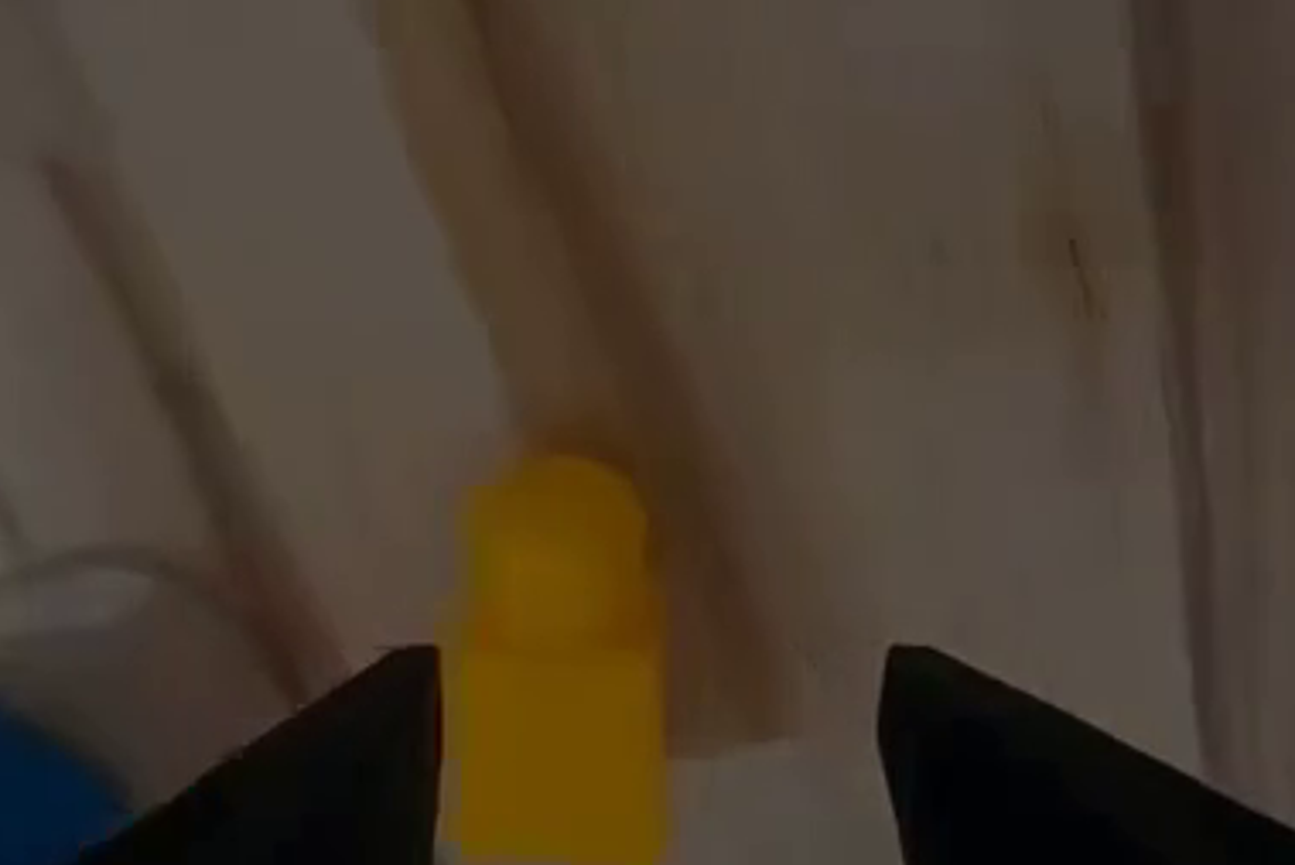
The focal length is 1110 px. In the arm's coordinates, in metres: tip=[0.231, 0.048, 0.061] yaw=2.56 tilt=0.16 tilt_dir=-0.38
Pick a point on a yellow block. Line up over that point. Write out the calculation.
Yellow block: at (562, 671)
Where the gripper would land: (713, 471)
Offset right in the image ≈ -0.018 m
Offset up in the image ≈ -0.019 m
Image right, in the arm's axes = (cos(yaw), sin(yaw)) = (cos(2.56), sin(2.56)) = (-0.836, 0.549)
Image up, in the arm's axes = (-sin(yaw), cos(yaw)) = (-0.549, -0.836)
Move = offset right × image right + offset up × image up = -0.018 × (-0.836, 0.549) + (-0.019) × (-0.549, -0.836) = (0.025, 0.006) m
Target = tip + move = (0.231, 0.048) + (0.025, 0.006) = (0.256, 0.054) m
Length of the move = √(0.025² + 0.006²) = 0.026 m
Lined up already (within 0.02 m)? 0.026 ≥ 0.02, so no
